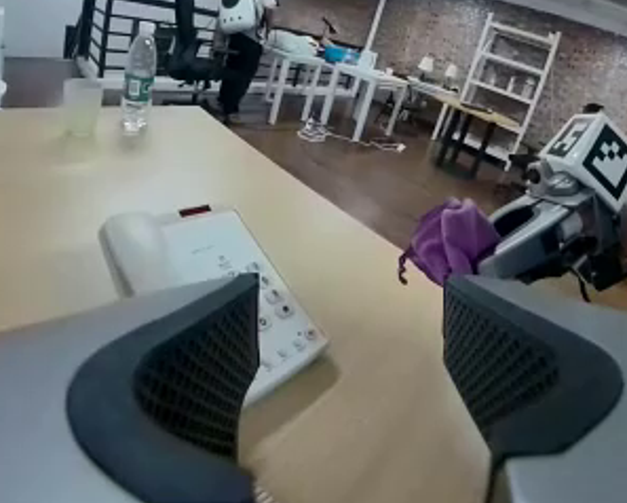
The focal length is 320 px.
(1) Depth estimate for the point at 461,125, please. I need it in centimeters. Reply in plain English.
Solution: Looking through the camera, the point at 461,125 is about 364.8 centimeters away.
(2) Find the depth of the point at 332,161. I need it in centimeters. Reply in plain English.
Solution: The point at 332,161 lies at roughly 285.2 centimeters from the camera.
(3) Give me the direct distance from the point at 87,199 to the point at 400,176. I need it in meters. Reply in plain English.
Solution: Straight-line distance, the point at 87,199 to the point at 400,176: 2.852 meters.
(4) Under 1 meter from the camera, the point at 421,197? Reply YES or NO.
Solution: NO
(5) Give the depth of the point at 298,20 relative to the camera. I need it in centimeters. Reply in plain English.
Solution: Relative to the camera, the point at 298,20 sits at a depth of 478.0 centimeters.
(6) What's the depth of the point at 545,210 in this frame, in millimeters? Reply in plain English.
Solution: The point at 545,210 sits 256 millimeters from the camera.
